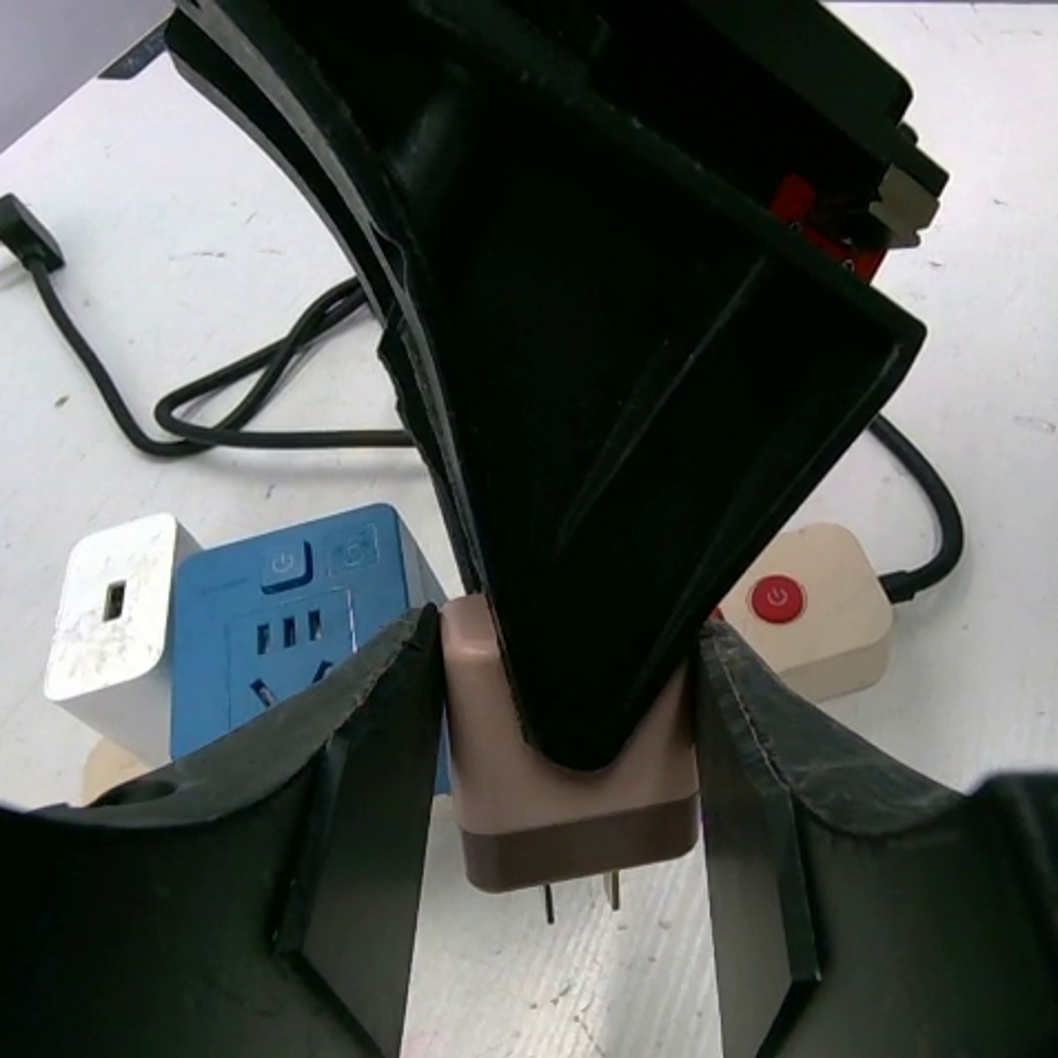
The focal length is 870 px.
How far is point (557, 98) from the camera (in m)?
0.092
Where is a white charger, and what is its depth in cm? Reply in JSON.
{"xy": [105, 675], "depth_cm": 21.0}
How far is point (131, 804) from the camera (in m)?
0.070
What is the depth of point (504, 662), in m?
0.129
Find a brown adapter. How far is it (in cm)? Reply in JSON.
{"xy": [540, 821], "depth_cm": 14.0}
